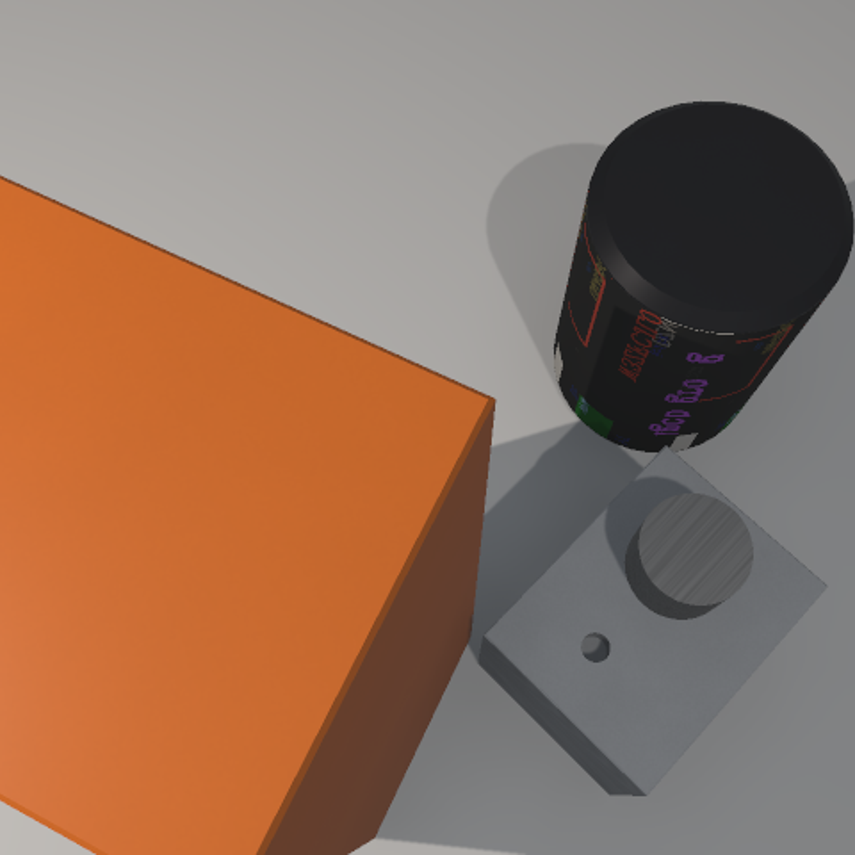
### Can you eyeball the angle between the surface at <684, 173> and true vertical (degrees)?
~90°.

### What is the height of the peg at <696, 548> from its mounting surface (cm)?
~2cm.

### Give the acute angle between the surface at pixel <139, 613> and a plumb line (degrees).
~90°.

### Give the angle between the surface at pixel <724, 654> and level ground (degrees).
~0°.

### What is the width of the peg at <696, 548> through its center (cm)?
~3cm.

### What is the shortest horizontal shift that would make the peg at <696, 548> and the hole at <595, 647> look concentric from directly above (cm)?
~3cm.

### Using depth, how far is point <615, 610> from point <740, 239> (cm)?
~11cm.

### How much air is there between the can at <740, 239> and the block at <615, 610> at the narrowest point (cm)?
~2cm.

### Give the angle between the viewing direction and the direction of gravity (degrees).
~20°.

